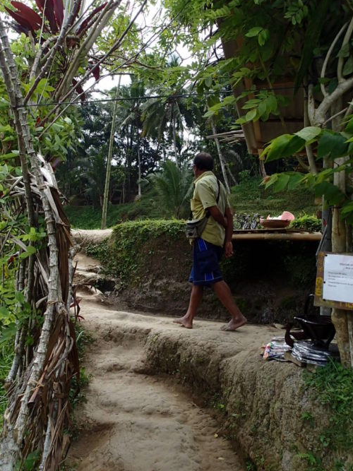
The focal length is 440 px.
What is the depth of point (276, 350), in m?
3.102
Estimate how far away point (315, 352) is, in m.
2.645
